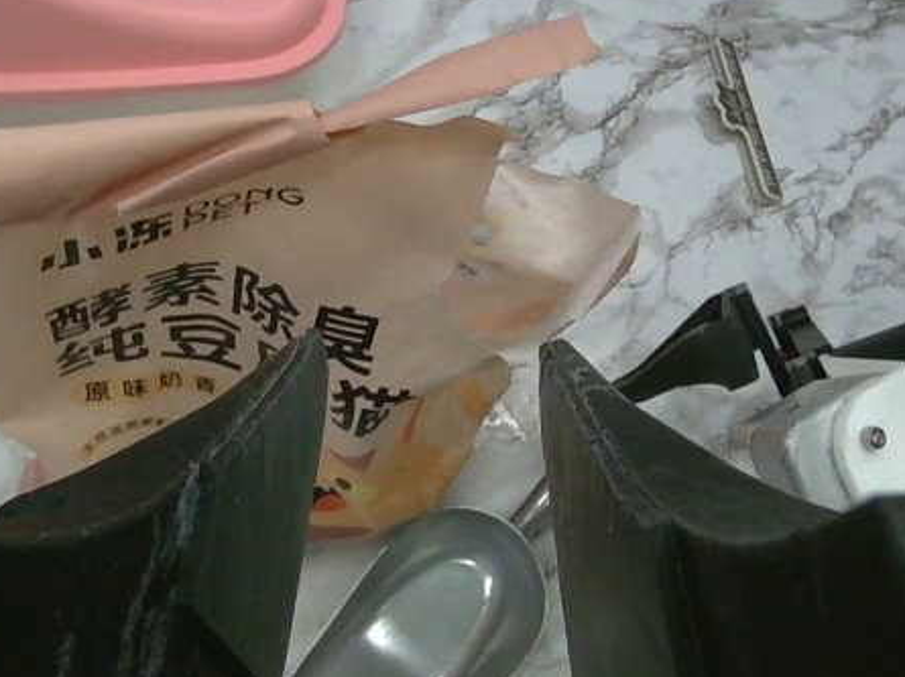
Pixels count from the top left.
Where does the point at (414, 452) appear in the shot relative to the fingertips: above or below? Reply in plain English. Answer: The point at (414, 452) appears below the fingertips in the shot.
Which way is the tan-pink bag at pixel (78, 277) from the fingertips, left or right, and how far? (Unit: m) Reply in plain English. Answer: Roughly 0.097 m left.
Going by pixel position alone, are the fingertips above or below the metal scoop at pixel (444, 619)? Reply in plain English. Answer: In the photo, the fingertips are above the metal scoop at pixel (444, 619).
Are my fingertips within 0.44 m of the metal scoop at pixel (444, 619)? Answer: Yes
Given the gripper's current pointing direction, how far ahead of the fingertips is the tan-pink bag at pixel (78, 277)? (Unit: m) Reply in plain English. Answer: The tan-pink bag at pixel (78, 277): 0.050 m.
